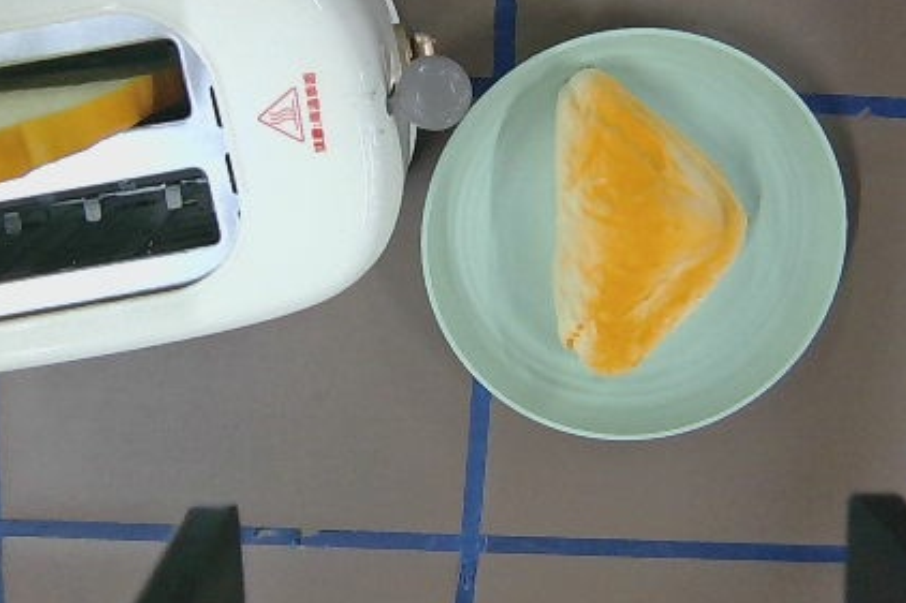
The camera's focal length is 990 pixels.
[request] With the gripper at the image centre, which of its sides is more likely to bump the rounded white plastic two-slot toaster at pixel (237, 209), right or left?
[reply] left
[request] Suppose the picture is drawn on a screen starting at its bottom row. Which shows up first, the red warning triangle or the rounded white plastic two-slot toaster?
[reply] the rounded white plastic two-slot toaster
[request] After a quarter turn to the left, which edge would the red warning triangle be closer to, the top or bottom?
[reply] bottom
